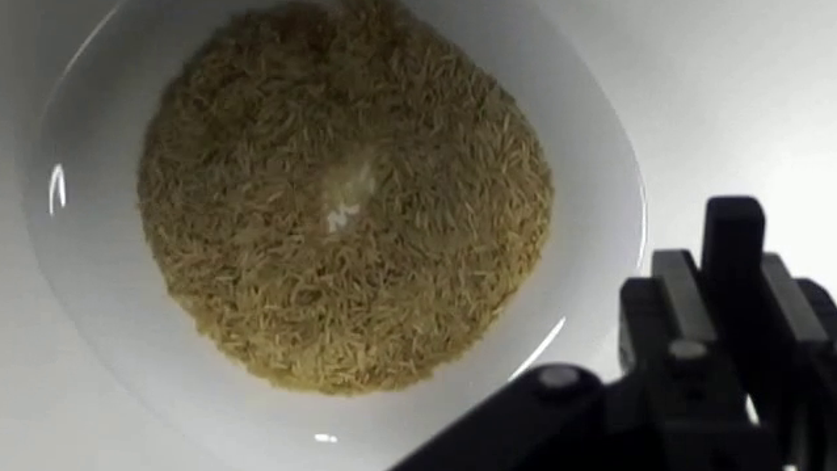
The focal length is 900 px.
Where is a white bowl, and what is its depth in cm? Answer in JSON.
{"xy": [312, 441], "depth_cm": 36.1}
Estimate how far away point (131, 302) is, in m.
0.350
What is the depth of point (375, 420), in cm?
36.6
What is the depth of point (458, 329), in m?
0.365
